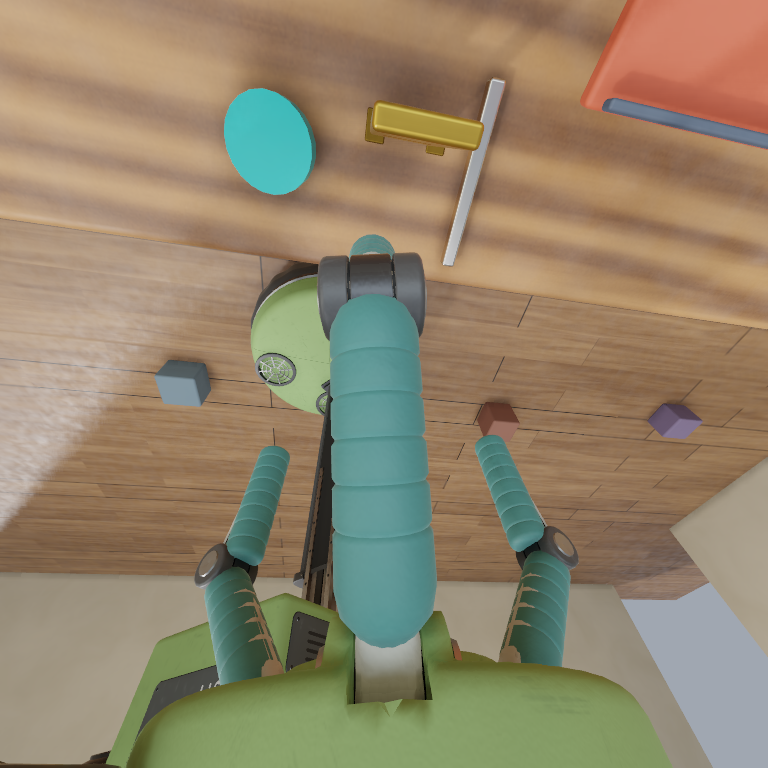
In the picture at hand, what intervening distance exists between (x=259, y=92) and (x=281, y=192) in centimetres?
6.6

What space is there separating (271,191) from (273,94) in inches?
2.58

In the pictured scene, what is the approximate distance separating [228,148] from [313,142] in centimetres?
7.0

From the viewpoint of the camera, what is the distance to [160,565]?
7.983 ft

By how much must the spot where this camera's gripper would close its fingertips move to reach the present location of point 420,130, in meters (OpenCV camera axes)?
(0.020, -0.132, 0.023)

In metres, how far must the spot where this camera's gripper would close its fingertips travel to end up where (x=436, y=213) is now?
0.268

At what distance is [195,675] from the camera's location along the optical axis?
14.66 inches

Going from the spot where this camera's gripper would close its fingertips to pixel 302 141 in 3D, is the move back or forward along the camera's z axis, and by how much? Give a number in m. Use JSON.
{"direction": "forward", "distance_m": 0.128}

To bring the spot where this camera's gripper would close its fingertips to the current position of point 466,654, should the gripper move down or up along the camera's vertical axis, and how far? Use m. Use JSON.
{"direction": "down", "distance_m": 0.038}

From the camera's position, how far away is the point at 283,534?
2.224 metres

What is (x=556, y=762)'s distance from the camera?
3.0cm

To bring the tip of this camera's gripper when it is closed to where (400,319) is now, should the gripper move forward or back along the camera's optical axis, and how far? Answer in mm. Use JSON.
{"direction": "back", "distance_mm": 88}

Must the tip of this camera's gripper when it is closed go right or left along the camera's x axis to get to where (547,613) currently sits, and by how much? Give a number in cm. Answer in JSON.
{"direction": "right", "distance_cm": 4.6}

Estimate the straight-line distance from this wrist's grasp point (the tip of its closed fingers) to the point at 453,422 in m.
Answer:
1.533

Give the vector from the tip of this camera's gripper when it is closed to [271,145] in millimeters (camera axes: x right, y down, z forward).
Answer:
(-91, -204, 129)

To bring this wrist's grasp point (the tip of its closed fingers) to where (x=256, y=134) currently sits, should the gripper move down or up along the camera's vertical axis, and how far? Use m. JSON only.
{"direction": "up", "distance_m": 0.209}

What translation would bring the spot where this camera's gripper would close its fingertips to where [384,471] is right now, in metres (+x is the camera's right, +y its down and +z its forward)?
(0.002, 0.004, -0.094)

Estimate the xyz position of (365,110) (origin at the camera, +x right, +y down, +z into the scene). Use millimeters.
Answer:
(-16, -234, 272)

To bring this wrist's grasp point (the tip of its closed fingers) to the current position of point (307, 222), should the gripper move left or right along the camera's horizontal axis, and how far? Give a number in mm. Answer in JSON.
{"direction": "left", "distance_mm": 76}

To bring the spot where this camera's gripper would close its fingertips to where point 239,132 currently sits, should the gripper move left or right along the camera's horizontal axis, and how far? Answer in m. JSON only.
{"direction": "left", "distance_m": 0.115}
